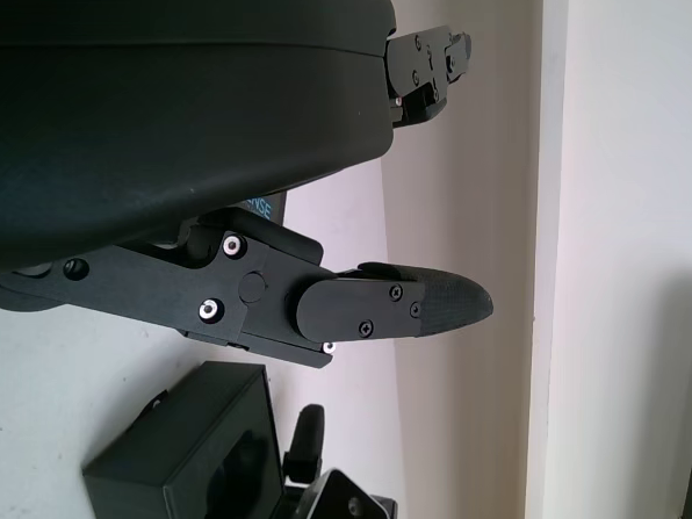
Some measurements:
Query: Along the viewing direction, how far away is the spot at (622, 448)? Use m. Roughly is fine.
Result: 0.60 meters
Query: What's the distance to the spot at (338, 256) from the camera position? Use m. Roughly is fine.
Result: 0.41 meters
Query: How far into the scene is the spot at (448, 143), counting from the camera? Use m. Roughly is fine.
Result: 0.51 meters
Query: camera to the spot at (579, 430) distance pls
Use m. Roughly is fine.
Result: 0.60 meters
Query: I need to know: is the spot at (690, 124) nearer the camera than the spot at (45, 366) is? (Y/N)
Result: N
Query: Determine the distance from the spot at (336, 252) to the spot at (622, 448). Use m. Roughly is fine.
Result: 0.49 meters
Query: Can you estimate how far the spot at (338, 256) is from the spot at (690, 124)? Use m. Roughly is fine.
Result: 0.38 meters
